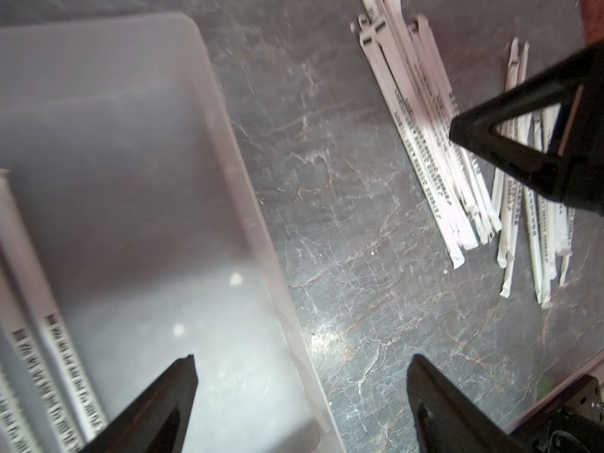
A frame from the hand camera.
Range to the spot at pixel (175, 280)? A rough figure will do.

approx. 0.17 m

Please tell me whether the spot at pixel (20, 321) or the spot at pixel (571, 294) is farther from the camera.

the spot at pixel (571, 294)

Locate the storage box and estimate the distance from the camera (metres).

(116, 137), 0.16 m

